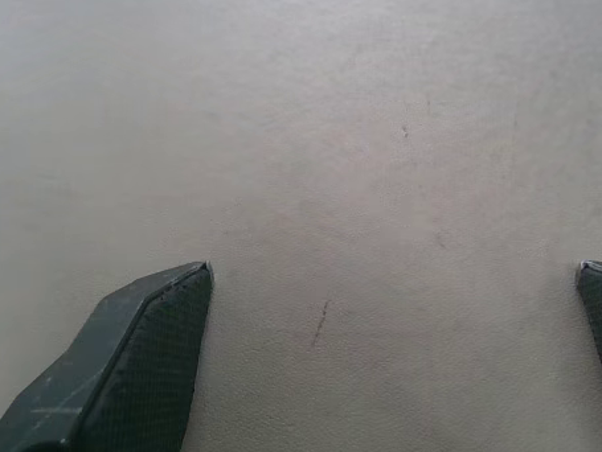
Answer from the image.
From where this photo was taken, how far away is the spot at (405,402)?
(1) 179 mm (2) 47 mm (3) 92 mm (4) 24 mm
3
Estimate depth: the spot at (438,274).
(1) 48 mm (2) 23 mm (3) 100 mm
3
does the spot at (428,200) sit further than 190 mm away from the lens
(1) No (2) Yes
1
